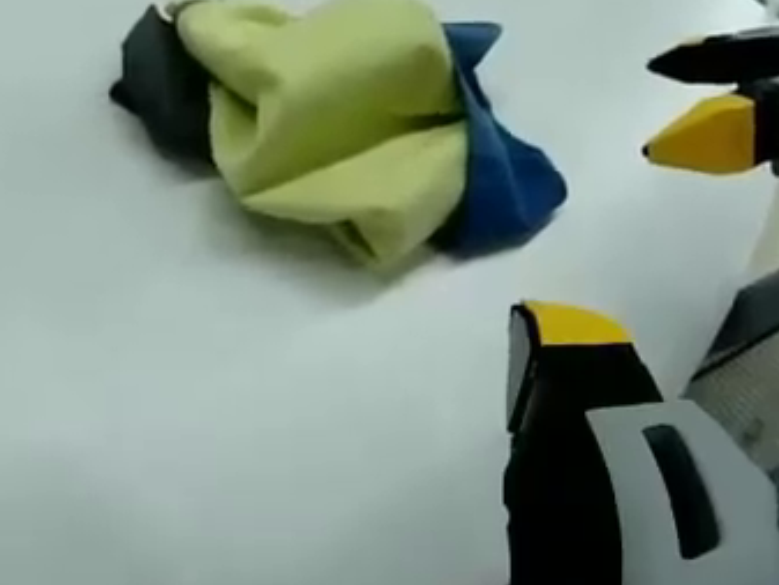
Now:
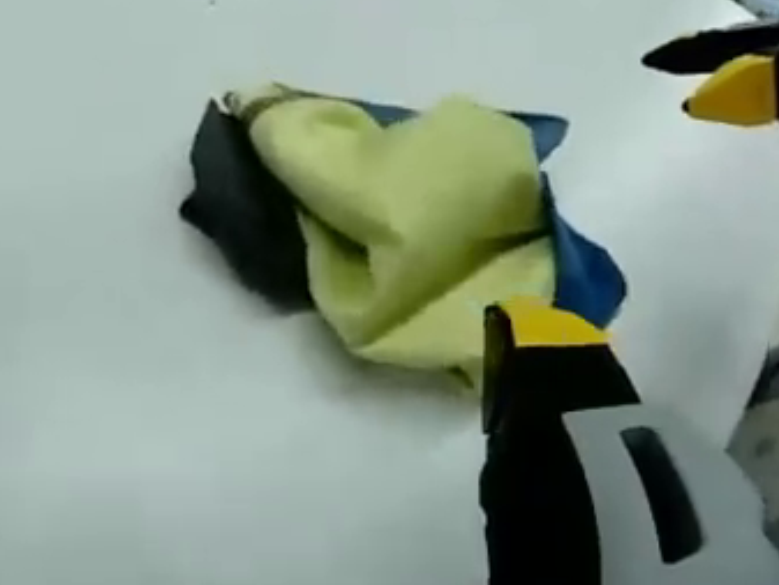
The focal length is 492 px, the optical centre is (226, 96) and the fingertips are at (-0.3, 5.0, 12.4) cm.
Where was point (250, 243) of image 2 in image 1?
[168, 118]
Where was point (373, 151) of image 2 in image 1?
[281, 31]
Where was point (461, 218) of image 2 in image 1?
[360, 86]
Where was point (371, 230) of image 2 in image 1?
[260, 83]
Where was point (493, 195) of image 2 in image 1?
[394, 66]
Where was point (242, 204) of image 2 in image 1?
[165, 88]
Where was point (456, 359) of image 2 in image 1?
[347, 213]
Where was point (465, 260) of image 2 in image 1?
[368, 130]
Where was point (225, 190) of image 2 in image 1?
[152, 77]
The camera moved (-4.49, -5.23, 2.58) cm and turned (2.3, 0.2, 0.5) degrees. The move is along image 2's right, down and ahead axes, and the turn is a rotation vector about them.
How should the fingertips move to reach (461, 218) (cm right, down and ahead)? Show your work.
Match in image 1: (360, 86)
Lens distortion: too large to triangulate
Depth by eye: about 18.8 cm
Right of the camera: about 10.0 cm
Down from the camera: about 5.2 cm
Offset = (right, down, depth) - fingertips = (10.0, 5.2, 18.8) - (-0.3, 5.0, 12.4) = (10.3, 0.2, 6.4) cm
Between the fingers? no
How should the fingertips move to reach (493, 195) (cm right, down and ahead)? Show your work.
Match in image 1: (394, 66)
Lens distortion: too large to triangulate
Depth by eye: about 19.4 cm
Right of the camera: about 12.0 cm
Down from the camera: about 4.4 cm
Offset = (right, down, depth) - fingertips = (12.0, 4.4, 19.4) - (-0.3, 5.0, 12.4) = (12.3, -0.6, 7.0) cm
Between the fingers? no
